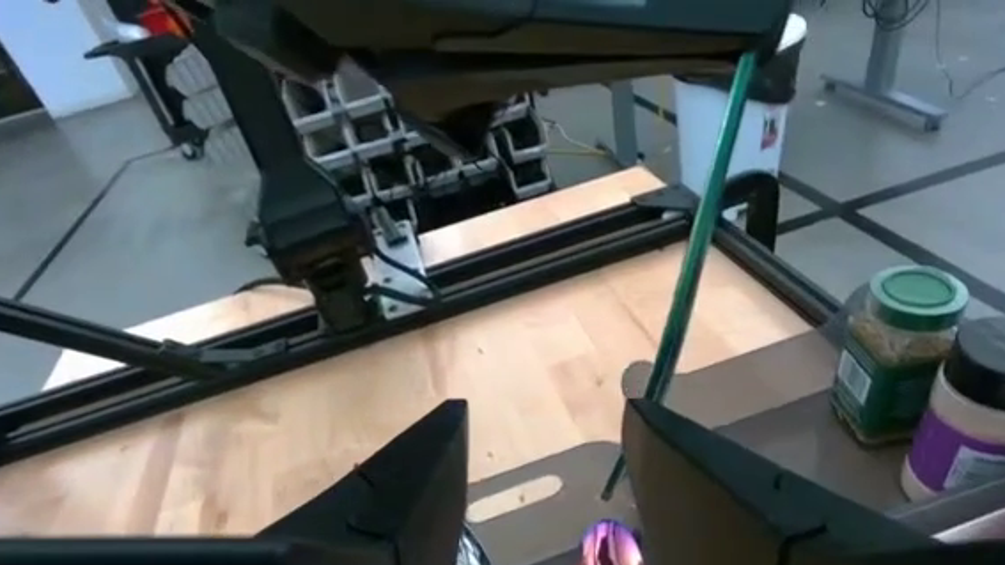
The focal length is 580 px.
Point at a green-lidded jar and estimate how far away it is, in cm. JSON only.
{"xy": [906, 317], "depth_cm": 29.7}
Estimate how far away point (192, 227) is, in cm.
286.1
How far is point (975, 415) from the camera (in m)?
0.266
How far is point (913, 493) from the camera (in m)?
0.312
